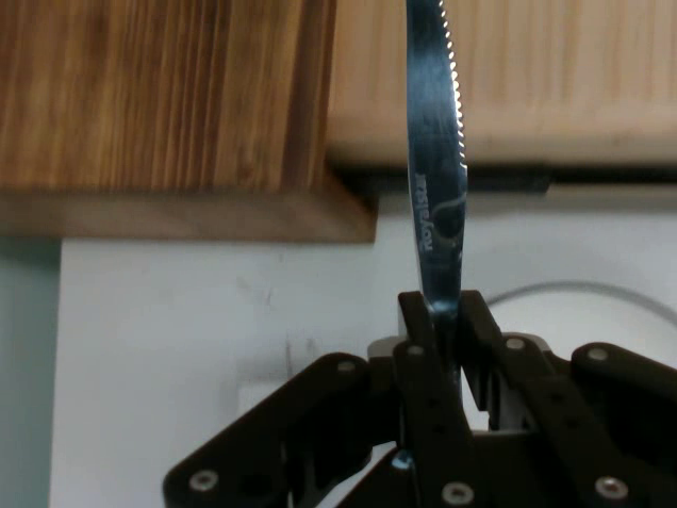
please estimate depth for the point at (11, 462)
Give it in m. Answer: 0.55 metres
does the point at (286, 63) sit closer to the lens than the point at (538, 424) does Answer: no
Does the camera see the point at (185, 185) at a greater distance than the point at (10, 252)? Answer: no
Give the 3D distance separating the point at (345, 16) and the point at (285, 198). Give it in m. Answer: 0.10 metres
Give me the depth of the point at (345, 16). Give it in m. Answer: 0.34 metres
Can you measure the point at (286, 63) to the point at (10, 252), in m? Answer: 0.37 metres
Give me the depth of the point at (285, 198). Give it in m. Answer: 0.32 metres
